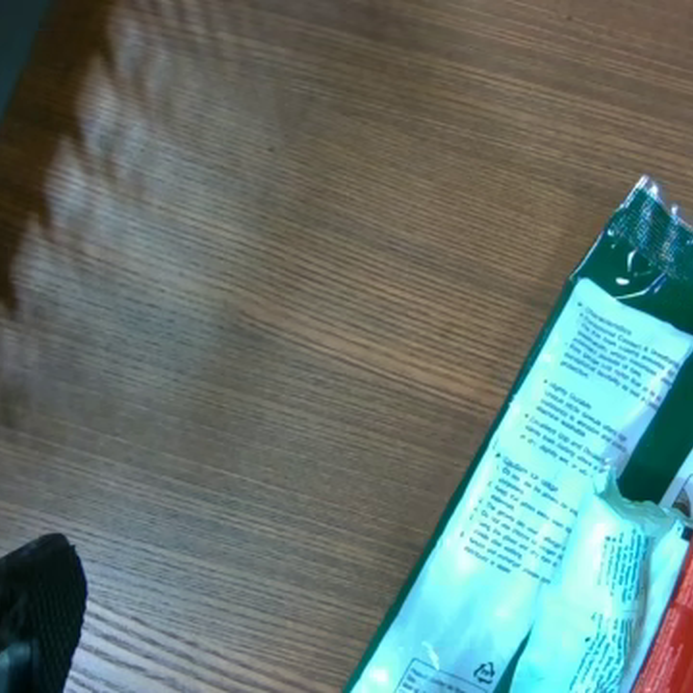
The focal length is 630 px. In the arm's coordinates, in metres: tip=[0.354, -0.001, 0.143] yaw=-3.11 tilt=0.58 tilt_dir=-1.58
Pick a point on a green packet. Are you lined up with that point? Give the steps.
Green packet: at (684, 324)
Where the gripper would land: (401, 482)
Gap right in the picture ≈ 0.110 m
Gap up in the picture ≈ 0.063 m
Picture right, in the arm's axes = (cos(yaw), sin(yaw)) = (cos(-3.11), sin(-3.11)) = (-1.000, -0.032)
Picture up, in the arm's axes = (-sin(yaw), cos(yaw)) = (0.032, -1.000)
Move = gap right · picture right + gap up · picture up = 0.110 · (-1.000, -0.032) + 0.063 · (0.032, -1.000) = (-0.108, -0.067) m
New position = tip + move = (0.354, -0.001) + (-0.108, -0.067) = (0.246, -0.068) m
Length of the move = √((-0.108)² + (-0.067)²) = 0.127 m
Lined up (within 0.02 m)? 0.127 ≥ 0.02, so no
